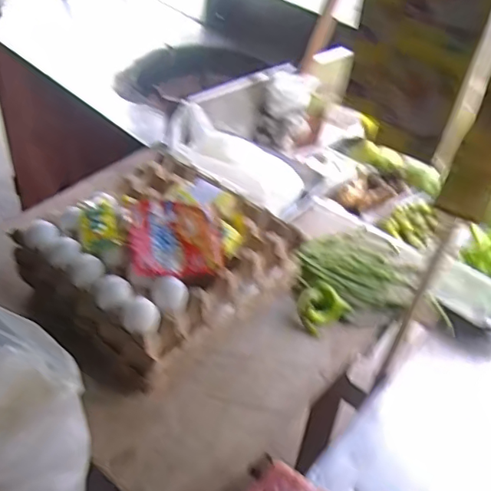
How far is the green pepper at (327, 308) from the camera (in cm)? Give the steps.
Opposite edges: (300, 323), (340, 296)
Physical size: about 7.0 cm
Apparent size = sqrt((340 - 300)^2 + (323 - 296)^2) = 48 px
Focal length: about 540 px
Distance from the camera = focal length * physical size / apparent size = 540 * 7.0 / 48 = 78.8 cm
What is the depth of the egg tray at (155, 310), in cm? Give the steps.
Opposite edges: (82, 368), (271, 214)
Physical size: about 34.2 cm
Apparent size = sqrt((271 - 82)^2 + (368 - 214)^2) = 244 px
Distance from the camera = focal length * physical size / apparent size = 540 * 34.2 / 244 = 75.7 cm
